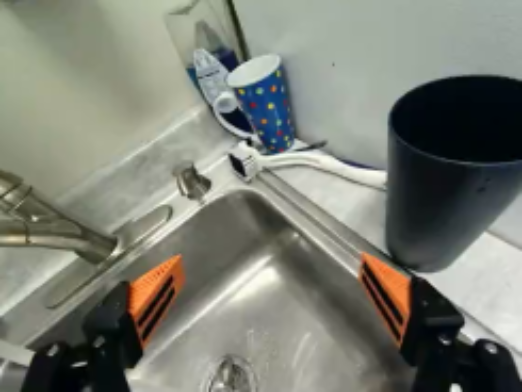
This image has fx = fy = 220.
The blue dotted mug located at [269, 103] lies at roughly 355 mm from the camera.
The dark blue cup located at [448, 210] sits 141 mm from the camera.
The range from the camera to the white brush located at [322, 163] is 353 mm.
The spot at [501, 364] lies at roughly 82 mm from the camera.
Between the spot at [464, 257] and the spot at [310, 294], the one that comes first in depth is the spot at [464, 257].
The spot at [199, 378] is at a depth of 419 mm.
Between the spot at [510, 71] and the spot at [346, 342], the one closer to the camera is the spot at [510, 71].
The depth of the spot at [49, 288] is 406 mm.
